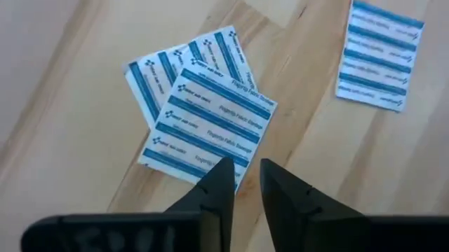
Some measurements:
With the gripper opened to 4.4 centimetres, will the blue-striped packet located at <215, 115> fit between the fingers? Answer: Nope.
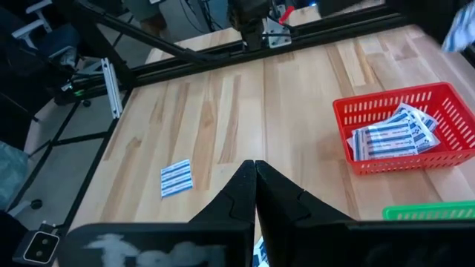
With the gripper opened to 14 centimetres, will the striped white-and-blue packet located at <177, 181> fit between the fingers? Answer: Yep.
